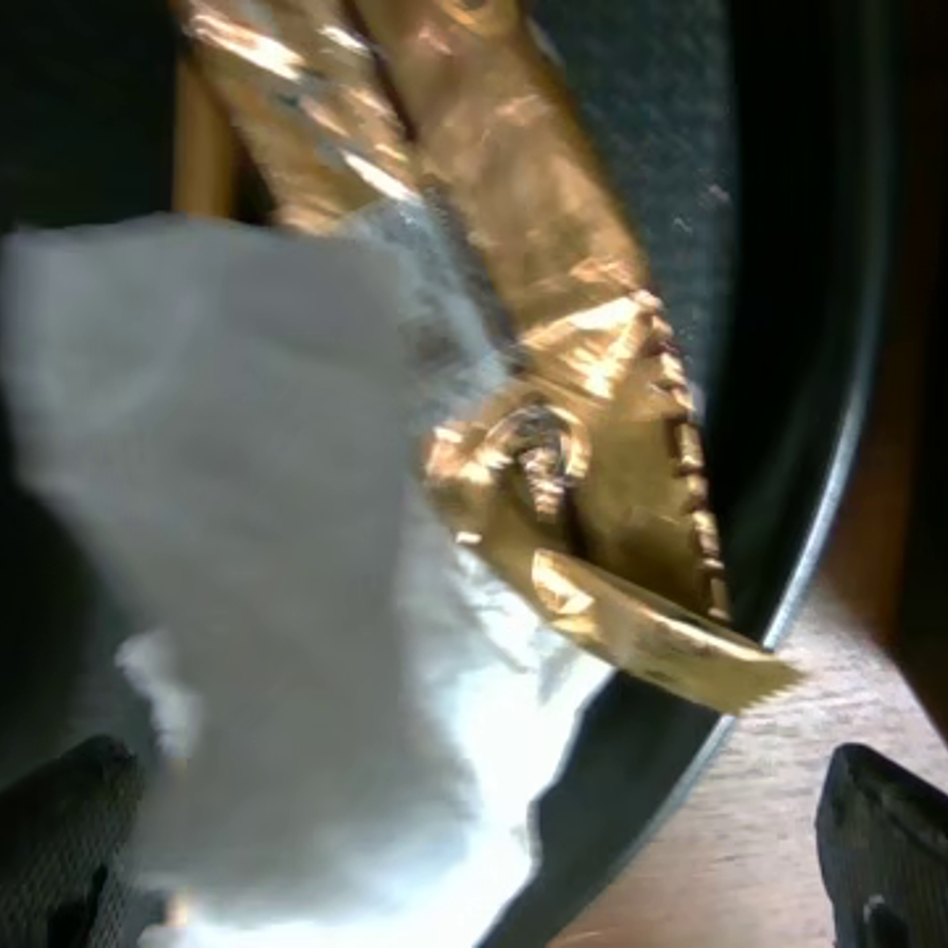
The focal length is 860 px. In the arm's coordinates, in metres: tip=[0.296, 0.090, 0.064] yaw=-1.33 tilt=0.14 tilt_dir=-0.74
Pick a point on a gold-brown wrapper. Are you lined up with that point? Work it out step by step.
Gold-brown wrapper: pixel (567, 462)
Where the gripper would land: (431, 532)
Offset right in the picture ≈ 0.017 m
Offset up in the picture ≈ 0.026 m
Picture right, in the arm's axes = (cos(yaw), sin(yaw)) = (cos(-1.33), sin(-1.33)) = (0.238, -0.971)
Picture up, in the arm's axes = (-sin(yaw), cos(yaw)) = (0.971, 0.238)
Move = offset right × picture right + offset up × picture up = 0.017 × (0.238, -0.971) + 0.026 × (0.971, 0.238) = (0.029, -0.010) m
Goal = tip + move = (0.296, 0.090) + (0.029, -0.010) = (0.325, 0.080) m
Length of the move = √(0.029² + (-0.010)²) = 0.031 m
Lined up (within 0.02 m)? 0.031 ≥ 0.02, so no
